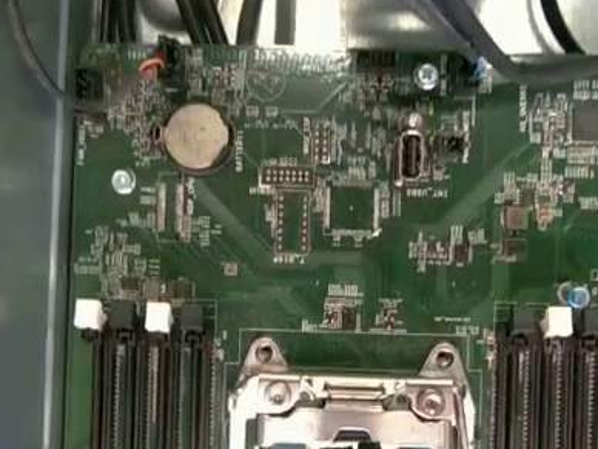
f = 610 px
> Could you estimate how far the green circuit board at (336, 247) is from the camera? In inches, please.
7.6
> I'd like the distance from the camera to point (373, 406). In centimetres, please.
18.5
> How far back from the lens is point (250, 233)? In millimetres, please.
194
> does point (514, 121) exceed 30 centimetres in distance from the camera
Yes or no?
no
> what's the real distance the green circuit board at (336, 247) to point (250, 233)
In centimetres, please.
2.7
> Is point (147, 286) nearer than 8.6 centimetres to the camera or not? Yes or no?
no
